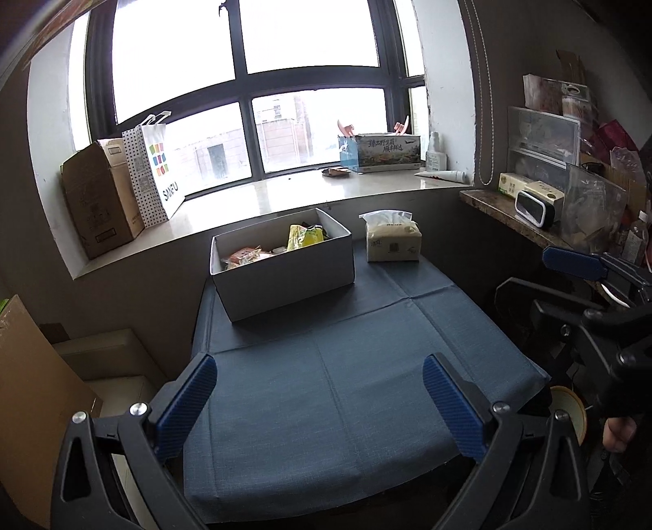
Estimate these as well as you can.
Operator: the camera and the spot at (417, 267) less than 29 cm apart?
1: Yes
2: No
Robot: 2
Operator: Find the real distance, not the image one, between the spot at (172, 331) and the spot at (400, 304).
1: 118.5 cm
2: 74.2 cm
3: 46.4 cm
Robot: 2
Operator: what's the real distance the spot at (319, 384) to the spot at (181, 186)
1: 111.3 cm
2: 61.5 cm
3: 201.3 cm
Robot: 1
